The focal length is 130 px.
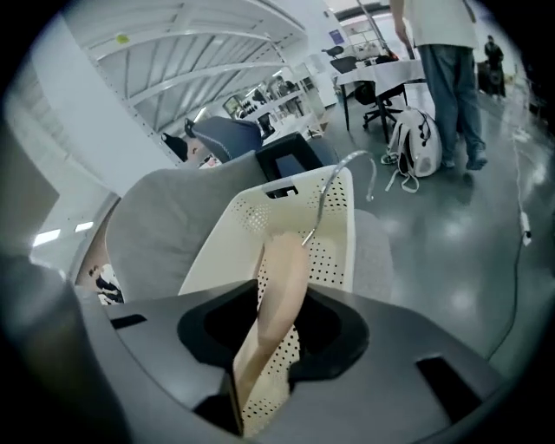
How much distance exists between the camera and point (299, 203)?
0.24 m

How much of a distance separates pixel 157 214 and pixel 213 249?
195mm

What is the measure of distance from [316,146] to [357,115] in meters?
2.11

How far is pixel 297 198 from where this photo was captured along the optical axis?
9.06 inches

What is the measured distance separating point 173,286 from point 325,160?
2.173 feet

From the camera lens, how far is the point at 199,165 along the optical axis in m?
0.55

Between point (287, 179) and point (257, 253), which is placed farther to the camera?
point (257, 253)

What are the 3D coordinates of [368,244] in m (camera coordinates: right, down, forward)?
(0.173, 0.050, 0.213)

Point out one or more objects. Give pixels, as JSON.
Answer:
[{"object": "person", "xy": [442, 69]}, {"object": "hook", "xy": [322, 203]}]

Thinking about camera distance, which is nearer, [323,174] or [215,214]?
[323,174]

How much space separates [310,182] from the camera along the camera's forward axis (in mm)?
193

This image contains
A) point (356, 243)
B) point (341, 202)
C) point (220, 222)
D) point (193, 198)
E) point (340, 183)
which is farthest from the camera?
point (193, 198)

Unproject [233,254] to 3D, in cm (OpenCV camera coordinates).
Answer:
(-9.7, 8.2, 28.4)

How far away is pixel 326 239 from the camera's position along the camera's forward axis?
0.840 ft

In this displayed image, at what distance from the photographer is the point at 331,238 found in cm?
24.9

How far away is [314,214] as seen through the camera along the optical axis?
0.24 meters

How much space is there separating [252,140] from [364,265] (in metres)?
0.76

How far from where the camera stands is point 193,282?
0.699ft
